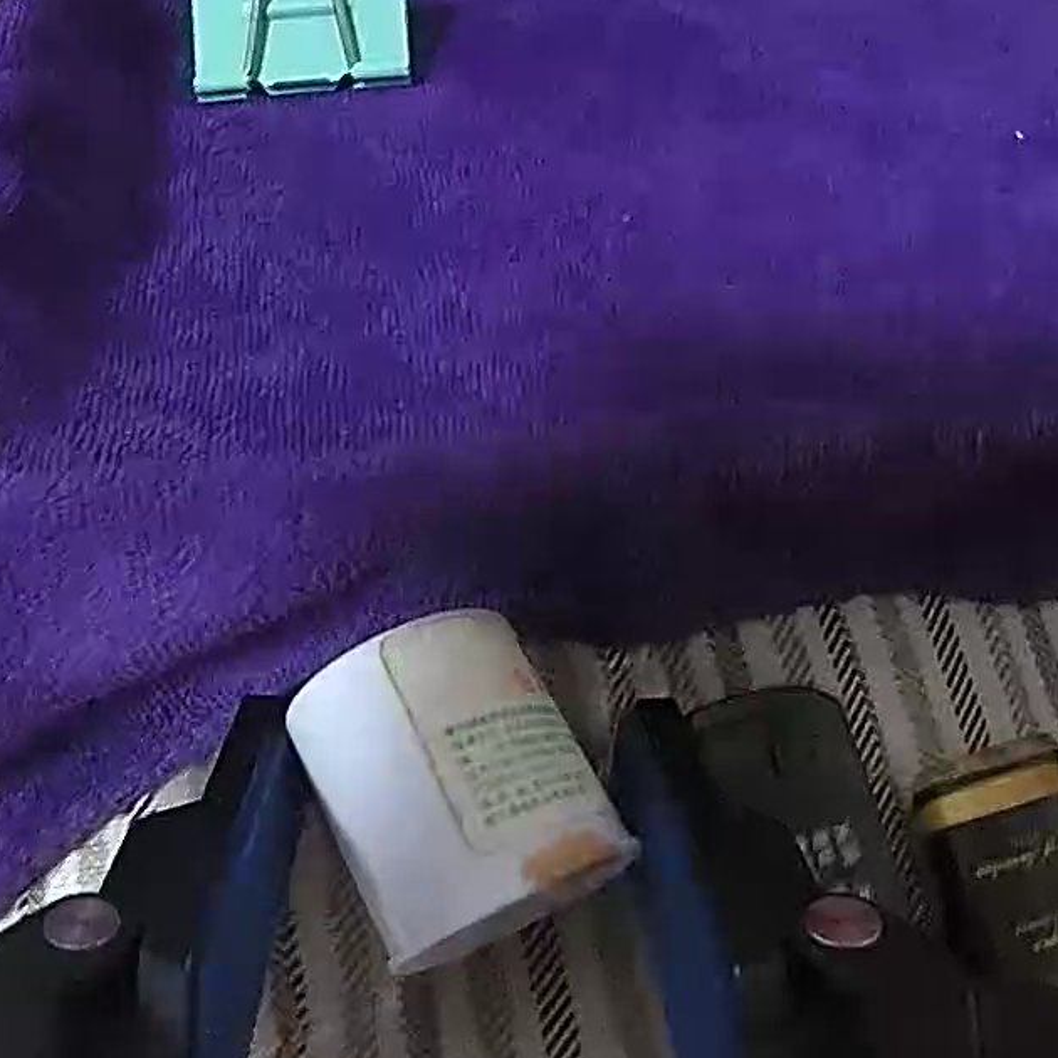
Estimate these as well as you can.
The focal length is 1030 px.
If a printed copy of the photo were rotated by 180 degrees once, where would the green binder clip be, right or left?
Answer:
right
Where should a text box go to avoid covering the green binder clip, right or left?
Answer:
right
Which vertical rule-of-thirds line is the purple cloth at (786,240) farther from: left or right?
Answer:
left
If I poke the purple cloth at (786,240) on its left side, will it slide toward the centre of the photo?
Answer:
no
